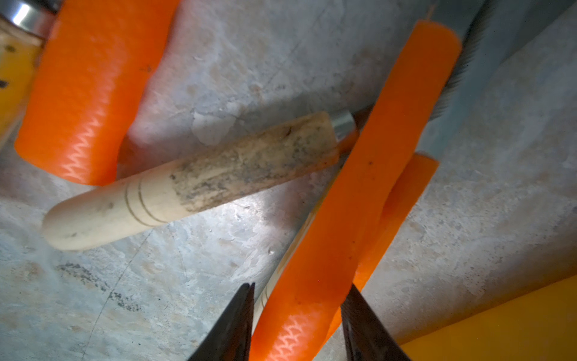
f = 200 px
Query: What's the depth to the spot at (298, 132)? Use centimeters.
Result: 7.4
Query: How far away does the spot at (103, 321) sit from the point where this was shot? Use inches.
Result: 6.1
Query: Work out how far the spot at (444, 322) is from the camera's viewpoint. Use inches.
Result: 5.7
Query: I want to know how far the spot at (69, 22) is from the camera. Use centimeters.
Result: 6.3
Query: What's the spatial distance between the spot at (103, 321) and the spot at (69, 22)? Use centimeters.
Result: 19.0
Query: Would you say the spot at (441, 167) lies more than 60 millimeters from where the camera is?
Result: yes
